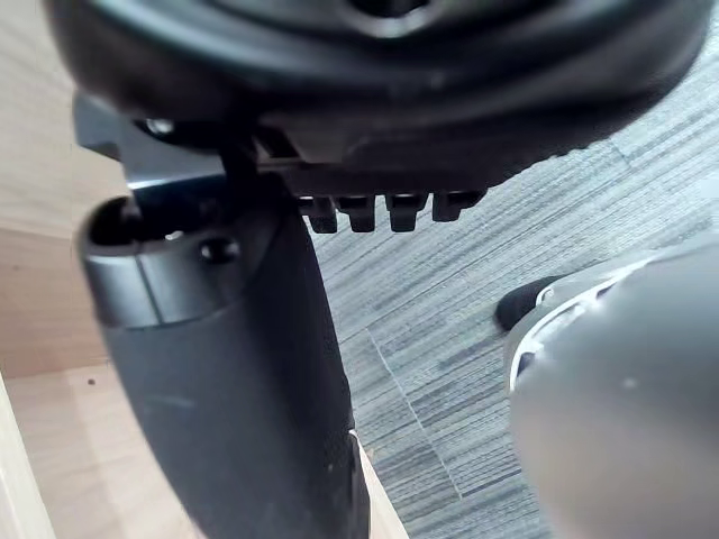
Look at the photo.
What distance separates the wood panel at column 35, row 280 from the camera?
(A) 82 millimetres
(B) 40 millimetres
(C) 353 millimetres
(D) 170 millimetres
(C)
What distance separates the spot at column 62, row 297 from the camera?
(A) 404 millimetres
(B) 185 millimetres
(A)
What distance separates the spot at column 607, row 454 from the camera?
(A) 166 millimetres
(B) 83 millimetres
(C) 42 millimetres
(A)
What distance separates the spot at column 661, row 207 from the camera?
(A) 820 millimetres
(B) 294 millimetres
(C) 176 millimetres
(D) 491 millimetres
(D)
